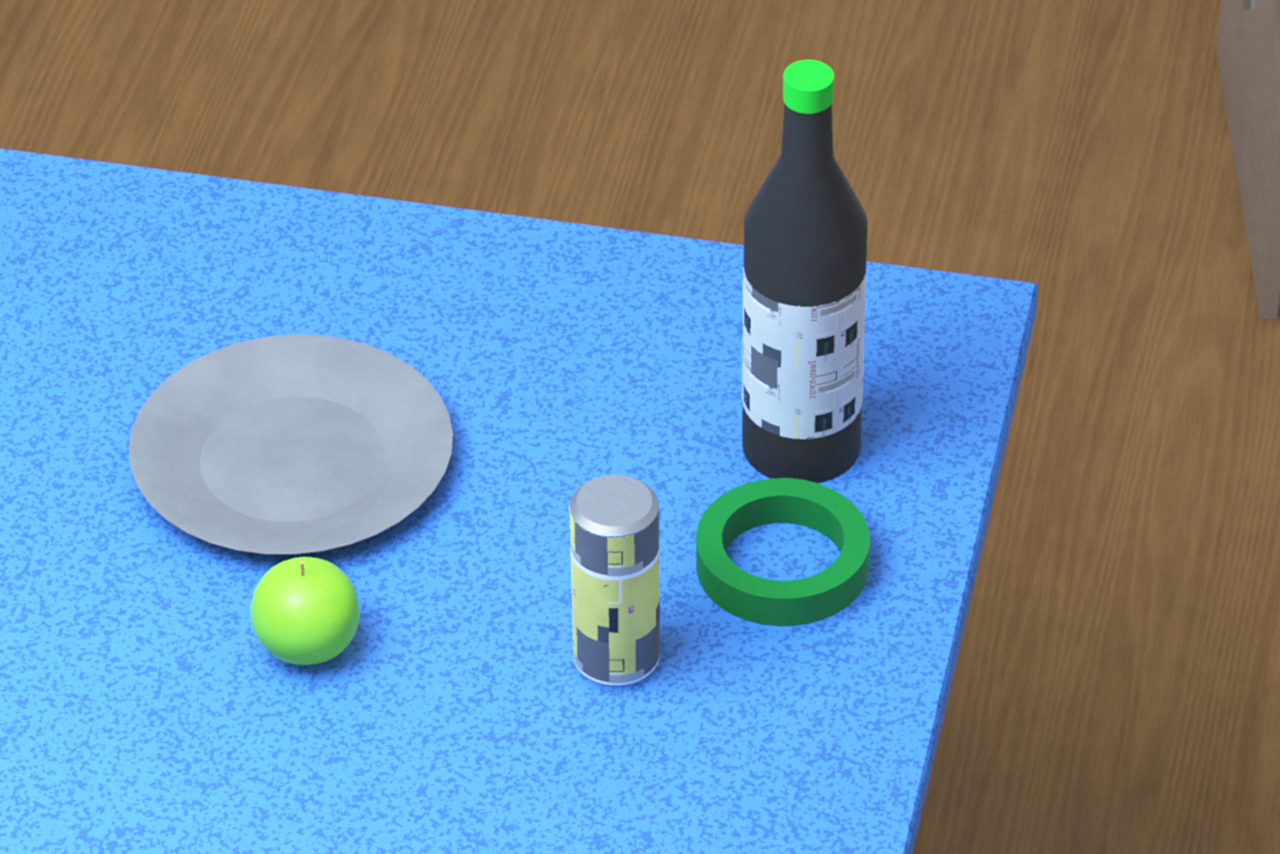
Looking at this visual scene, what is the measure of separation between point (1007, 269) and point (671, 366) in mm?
1059

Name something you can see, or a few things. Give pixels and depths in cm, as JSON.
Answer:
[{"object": "bottle", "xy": [804, 298], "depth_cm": 313.1}, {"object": "can", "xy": [615, 579], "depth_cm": 304.0}]

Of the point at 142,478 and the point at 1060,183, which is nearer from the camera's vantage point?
the point at 142,478

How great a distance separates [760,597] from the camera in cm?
313.0

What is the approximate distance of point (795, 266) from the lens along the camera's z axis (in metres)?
3.114

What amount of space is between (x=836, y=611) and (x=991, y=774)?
0.780m

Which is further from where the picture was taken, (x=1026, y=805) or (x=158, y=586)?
(x=1026, y=805)

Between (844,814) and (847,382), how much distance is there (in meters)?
0.306

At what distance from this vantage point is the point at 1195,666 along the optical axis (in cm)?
398.5

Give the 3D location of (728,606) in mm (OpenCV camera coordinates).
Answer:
(55, 111, 3149)

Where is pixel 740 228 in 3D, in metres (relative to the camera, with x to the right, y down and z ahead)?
(0.086, -0.170, 4.376)

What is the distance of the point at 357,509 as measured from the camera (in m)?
3.212

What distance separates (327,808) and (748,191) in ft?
4.824

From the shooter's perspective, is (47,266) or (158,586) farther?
(47,266)

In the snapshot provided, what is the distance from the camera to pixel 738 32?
15.010 ft

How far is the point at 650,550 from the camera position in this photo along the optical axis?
3.039 metres

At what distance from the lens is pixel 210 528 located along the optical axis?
3.190 metres

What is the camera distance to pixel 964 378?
3310 mm
